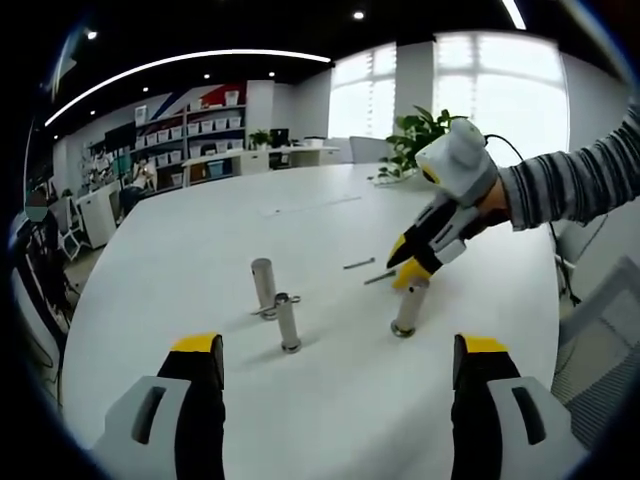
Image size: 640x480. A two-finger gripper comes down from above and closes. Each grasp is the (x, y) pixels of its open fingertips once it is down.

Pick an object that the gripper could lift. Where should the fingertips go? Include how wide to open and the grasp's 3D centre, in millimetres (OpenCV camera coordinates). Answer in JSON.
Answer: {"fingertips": [[375, 303], [441, 309]], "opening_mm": 67, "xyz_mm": [73, 58, 185]}

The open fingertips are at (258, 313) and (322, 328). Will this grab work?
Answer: Yes

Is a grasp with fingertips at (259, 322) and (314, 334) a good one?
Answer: Yes

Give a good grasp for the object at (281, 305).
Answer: [[255, 317], [322, 330]]

